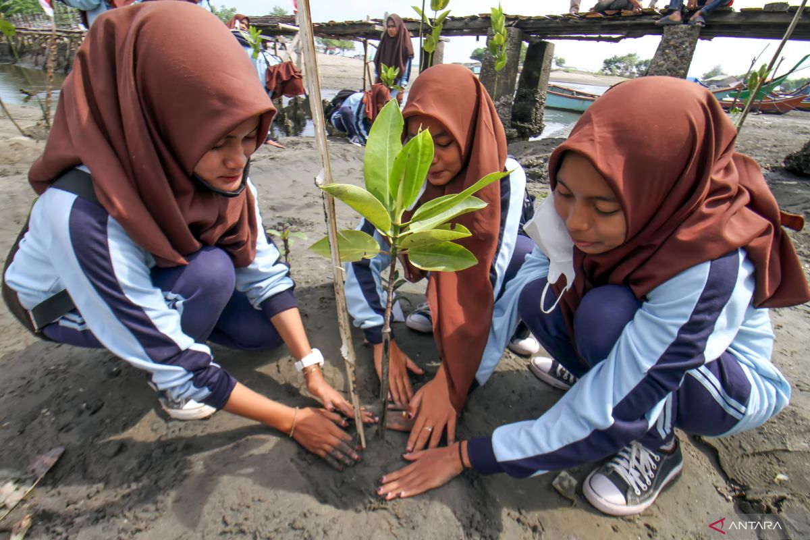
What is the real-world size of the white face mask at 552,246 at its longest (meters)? About 0.212 m
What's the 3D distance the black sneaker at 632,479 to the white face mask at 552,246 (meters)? About 0.455 m
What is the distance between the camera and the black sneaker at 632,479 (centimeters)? About 92.2 cm
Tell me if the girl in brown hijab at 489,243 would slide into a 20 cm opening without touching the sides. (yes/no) No
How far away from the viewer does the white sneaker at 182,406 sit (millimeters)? About 943 mm
